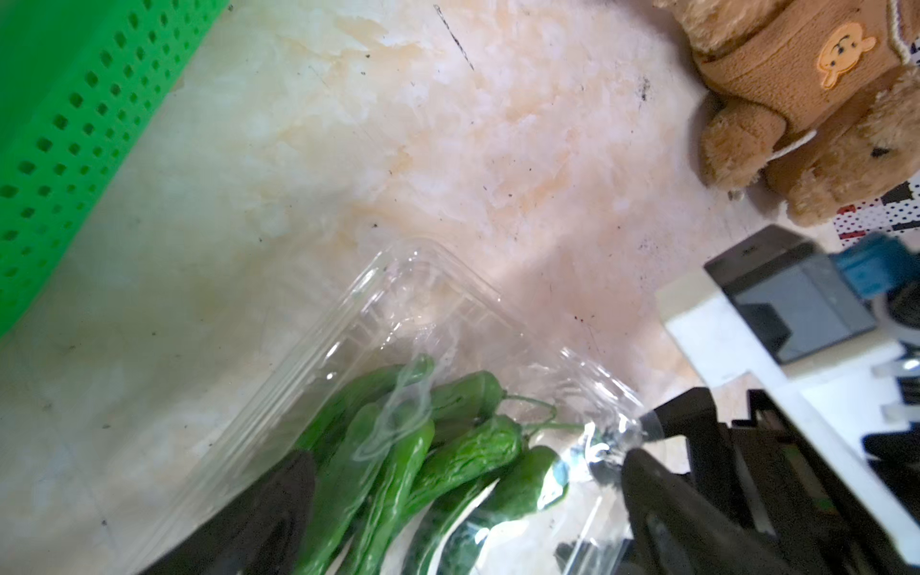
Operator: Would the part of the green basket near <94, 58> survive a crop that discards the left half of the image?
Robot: No
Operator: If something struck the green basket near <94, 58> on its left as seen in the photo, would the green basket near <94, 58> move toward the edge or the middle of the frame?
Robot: The middle
